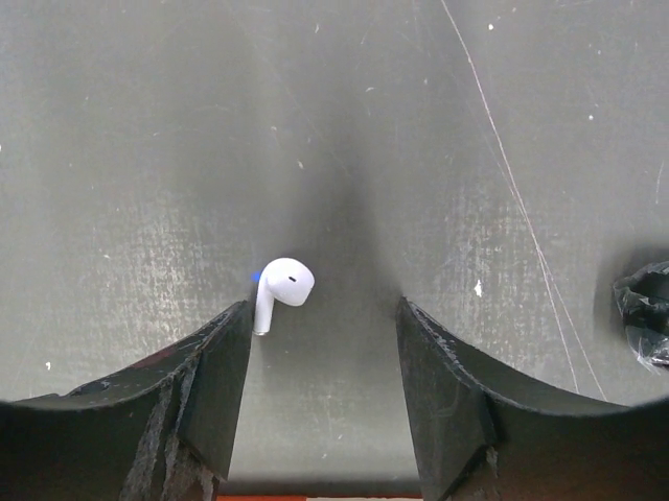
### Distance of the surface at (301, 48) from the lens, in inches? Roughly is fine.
around 5 inches

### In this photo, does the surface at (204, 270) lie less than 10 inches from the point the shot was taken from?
yep

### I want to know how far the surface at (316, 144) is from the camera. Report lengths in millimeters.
around 143 millimeters

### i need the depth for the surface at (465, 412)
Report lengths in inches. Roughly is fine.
around 3 inches

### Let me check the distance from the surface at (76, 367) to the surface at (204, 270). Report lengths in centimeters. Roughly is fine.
around 7 centimeters

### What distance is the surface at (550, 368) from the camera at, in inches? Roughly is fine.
around 6 inches

